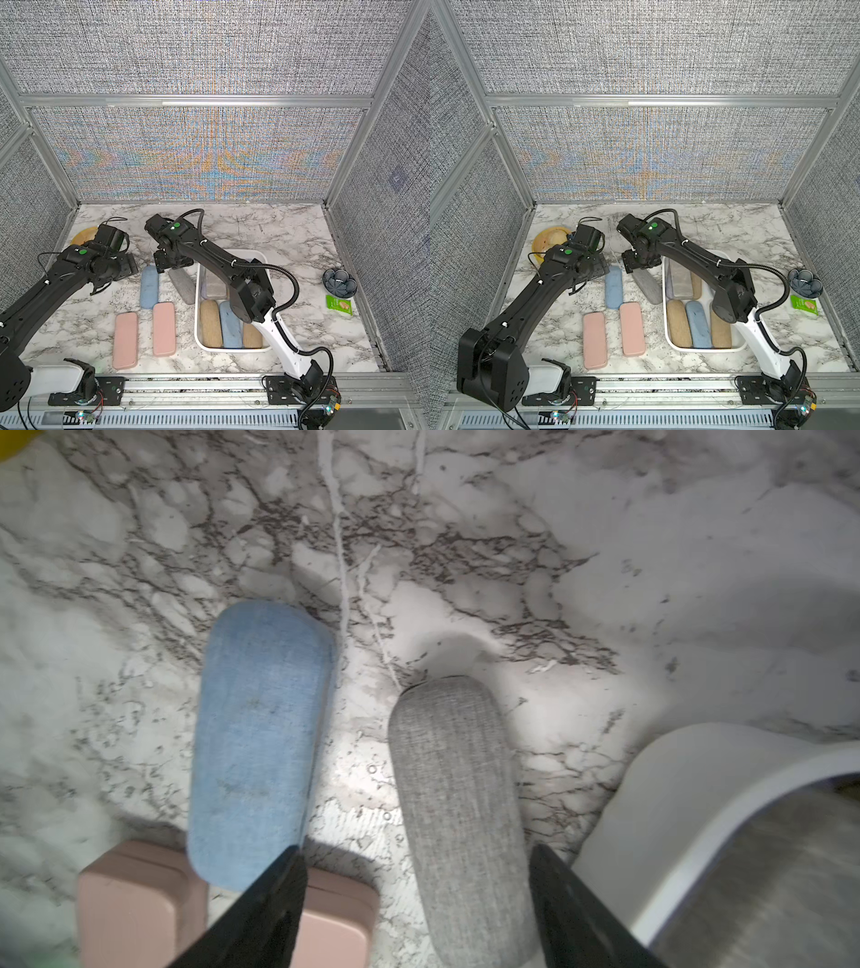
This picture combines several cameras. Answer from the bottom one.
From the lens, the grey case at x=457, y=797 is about 153 mm away.
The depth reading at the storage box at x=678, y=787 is 133 mm.
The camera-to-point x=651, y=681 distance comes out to 169 mm.
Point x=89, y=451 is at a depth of 156 mm.
